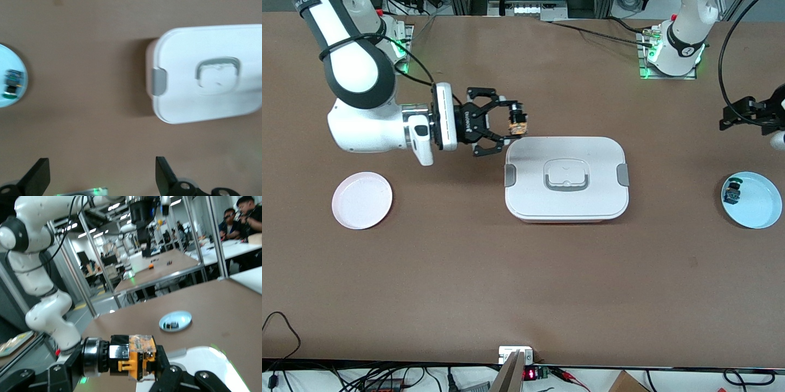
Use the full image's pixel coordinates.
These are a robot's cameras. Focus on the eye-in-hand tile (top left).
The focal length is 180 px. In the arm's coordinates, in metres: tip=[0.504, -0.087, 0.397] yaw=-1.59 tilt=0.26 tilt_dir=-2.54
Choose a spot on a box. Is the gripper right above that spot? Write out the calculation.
Box: pixel (207, 75)
Going straight down, the gripper lands at: (90, 74)
Error right in the image ~ 0.287 m
Error up in the image ~ 0.013 m
Image right, in the arm's axes = (cos(yaw), sin(yaw)) = (cos(-1.59), sin(-1.59)) = (-0.019, -1.000)
Image up, in the arm's axes = (-sin(yaw), cos(yaw)) = (1.000, -0.019)
Move = error right * image right + error up * image up = 0.287 * (-0.019, -1.000) + 0.013 * (1.000, -0.019) = (0.008, -0.287) m
Target = tip + move = (0.504, -0.087) + (0.008, -0.287) = (0.512, -0.374) m
Length of the move = sqrt(0.008**2 + (-0.287)**2) = 0.287 m
Lined up (within 0.02 m)? 0.287 >= 0.02, so no
